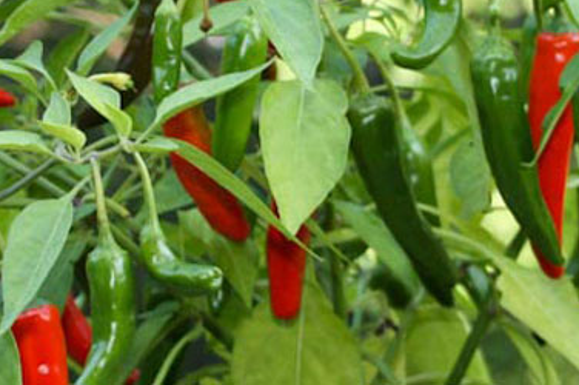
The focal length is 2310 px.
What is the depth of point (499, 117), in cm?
76.3
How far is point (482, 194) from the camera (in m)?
0.831
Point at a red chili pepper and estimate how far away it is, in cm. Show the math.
Pixel: (562, 131)
Endpoints: (550, 33), (553, 276)
Span in the image = √((553 − 550)² + (276 − 33)²) = 243 px
True span ≈ 8.4 cm
Distance from the camera = focal length × true span ÷ span in the image = 2310 × 8.4 ÷ 243 = 79.9 cm
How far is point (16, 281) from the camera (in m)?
0.639
